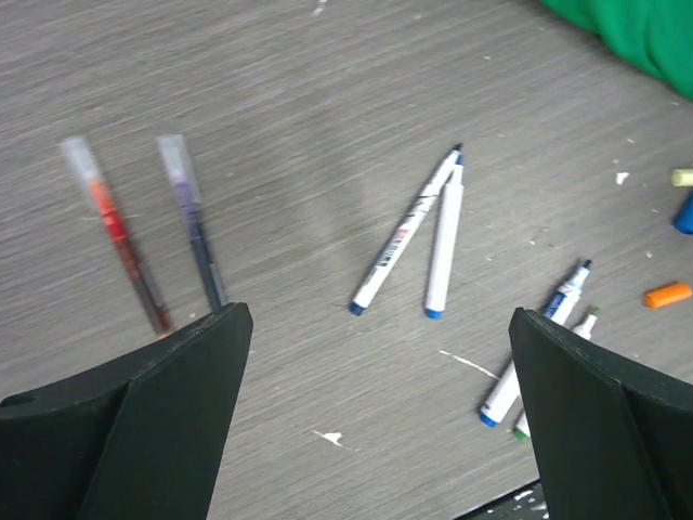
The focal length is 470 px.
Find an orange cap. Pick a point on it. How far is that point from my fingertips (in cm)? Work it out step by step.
Where the fingertips would meet: pixel (377, 319), depth ≈ 14.9 cm
Orange cap: pixel (670, 293), depth ≈ 34.6 cm
Forward = object depth − fingertip depth = 34.6 − 14.9 = 19.7 cm
Right of the fingertips ≈ 21.5 cm
Down from the fingertips ≈ 0.5 cm
Total distance = √(forward² + right² + down²) = √(19.7² + 21.5² + 0.5²) = 29.2 cm
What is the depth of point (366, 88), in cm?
30.5
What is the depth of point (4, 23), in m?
0.271
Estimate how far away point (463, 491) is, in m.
0.347
